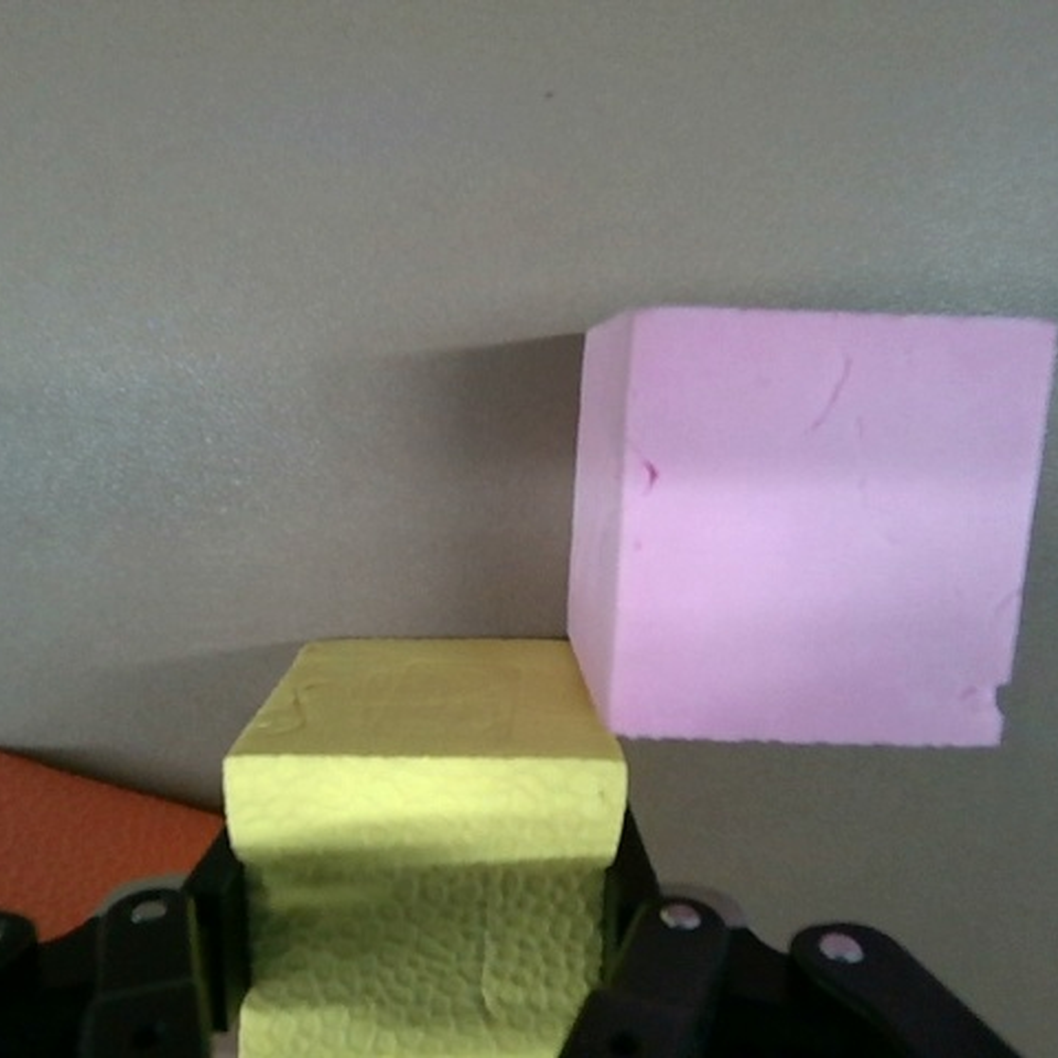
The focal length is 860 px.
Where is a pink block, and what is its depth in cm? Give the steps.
Location: (807, 483)
Opposite edges: (802, 742), (817, 313)
Size in pixels = sqrt((817 - 802)**2 + (742 - 313)**2) = 429 px
Actual size ~ 6.2 cm
Depth = focal length * actual size / size in pixels = 860 * 6.2 / 429 = 12.4 cm
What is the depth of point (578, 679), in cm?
15.8
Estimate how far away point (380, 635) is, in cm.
18.5
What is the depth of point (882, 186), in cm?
17.1
